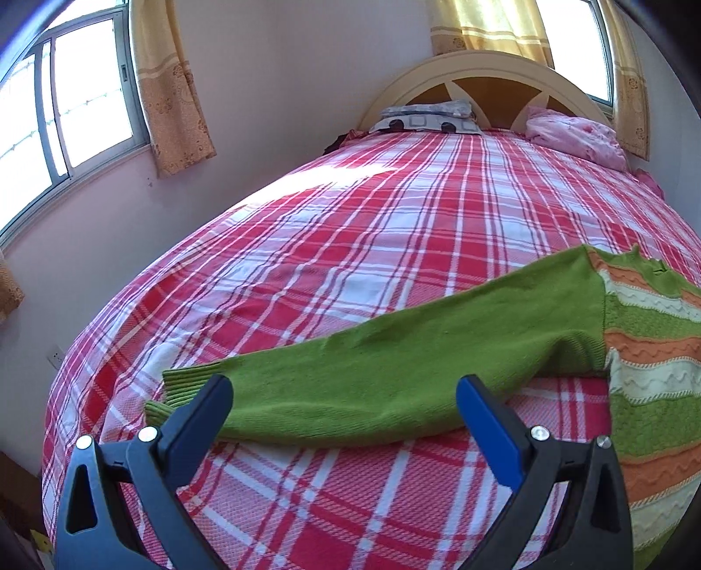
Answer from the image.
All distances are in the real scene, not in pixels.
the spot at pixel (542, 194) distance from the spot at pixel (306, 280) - 480 mm
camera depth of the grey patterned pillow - 1096 mm
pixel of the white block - Can't see any white block
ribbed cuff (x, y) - (184, 390)
